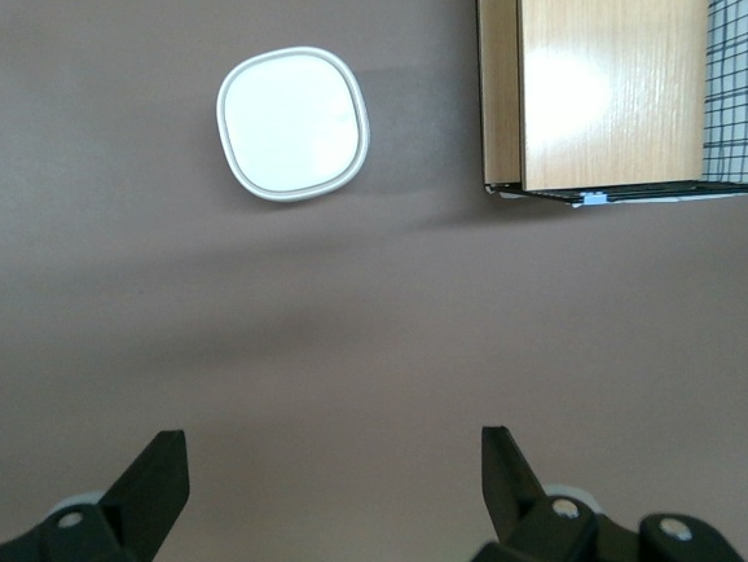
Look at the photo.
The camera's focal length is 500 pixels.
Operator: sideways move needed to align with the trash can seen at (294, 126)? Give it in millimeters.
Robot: Left: 60 mm
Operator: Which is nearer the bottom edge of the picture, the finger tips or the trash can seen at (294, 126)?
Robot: The finger tips
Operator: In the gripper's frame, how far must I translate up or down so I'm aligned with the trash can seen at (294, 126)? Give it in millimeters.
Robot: Up: 127 mm
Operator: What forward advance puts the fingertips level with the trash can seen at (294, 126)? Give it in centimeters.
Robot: About 30.8 cm
